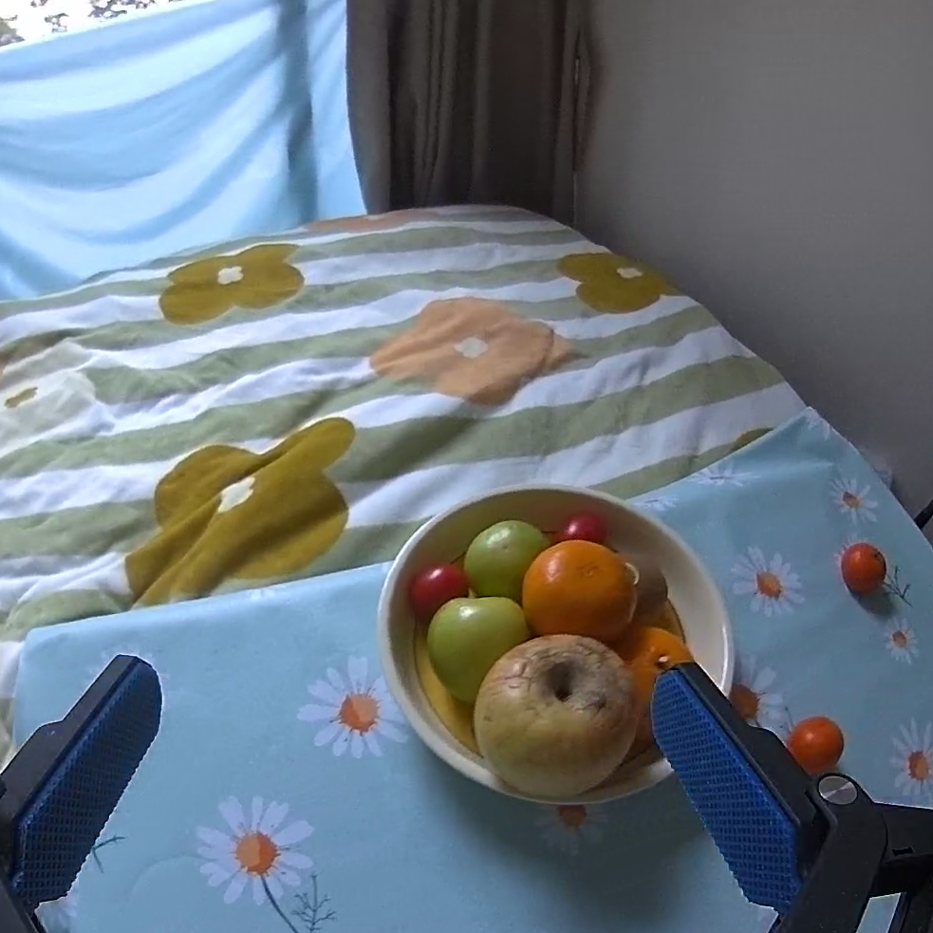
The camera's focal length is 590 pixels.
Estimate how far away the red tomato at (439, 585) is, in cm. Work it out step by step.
True size: about 3.4 cm
Opposite edges: (411, 604), (463, 571)
Size in the image = sqrt((463 - 411)^2 + (604 - 571)^2) = 62 px
Distance = focal length * true size / size in the image = 590 * 3.4 / 62 = 32.4 cm
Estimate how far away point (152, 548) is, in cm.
60.2
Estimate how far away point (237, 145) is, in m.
1.19
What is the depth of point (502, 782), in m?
0.24
